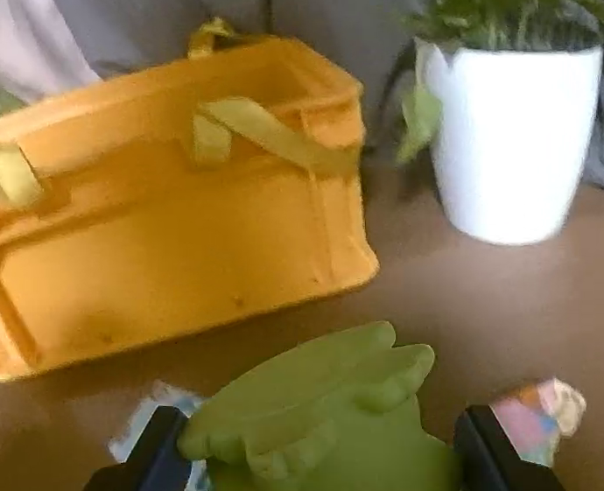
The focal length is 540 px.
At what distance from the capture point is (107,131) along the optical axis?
0.432m

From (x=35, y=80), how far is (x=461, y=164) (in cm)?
38.5

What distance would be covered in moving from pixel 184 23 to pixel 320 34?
0.390 ft

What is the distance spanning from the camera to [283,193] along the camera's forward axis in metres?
0.325

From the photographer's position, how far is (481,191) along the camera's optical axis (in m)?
0.374

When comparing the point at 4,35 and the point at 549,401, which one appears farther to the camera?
the point at 4,35

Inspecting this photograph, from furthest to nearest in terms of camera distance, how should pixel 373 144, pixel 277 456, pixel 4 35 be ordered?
1. pixel 373 144
2. pixel 4 35
3. pixel 277 456

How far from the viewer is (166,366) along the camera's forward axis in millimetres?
337

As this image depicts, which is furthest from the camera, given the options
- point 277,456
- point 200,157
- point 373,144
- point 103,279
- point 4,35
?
point 373,144

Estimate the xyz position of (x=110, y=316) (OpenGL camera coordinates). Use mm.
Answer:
(-127, -46, -340)

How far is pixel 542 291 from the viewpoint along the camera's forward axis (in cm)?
34.4

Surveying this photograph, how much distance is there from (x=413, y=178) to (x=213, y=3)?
0.801ft

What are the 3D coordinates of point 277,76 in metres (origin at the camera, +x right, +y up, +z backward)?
(-0.022, 0.144, -0.445)

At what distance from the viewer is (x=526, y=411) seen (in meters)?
0.214

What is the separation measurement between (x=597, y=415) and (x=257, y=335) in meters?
0.215

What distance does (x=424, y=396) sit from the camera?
0.289m

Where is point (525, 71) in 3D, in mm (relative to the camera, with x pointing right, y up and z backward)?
(137, 109, -301)

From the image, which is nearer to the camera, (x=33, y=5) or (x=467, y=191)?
(x=467, y=191)

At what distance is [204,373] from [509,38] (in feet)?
1.033

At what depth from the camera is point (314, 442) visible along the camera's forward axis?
9.1cm

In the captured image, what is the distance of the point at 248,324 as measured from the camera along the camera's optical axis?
1.176 ft

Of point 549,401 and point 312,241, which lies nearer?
point 549,401

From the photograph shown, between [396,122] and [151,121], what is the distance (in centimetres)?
23.0
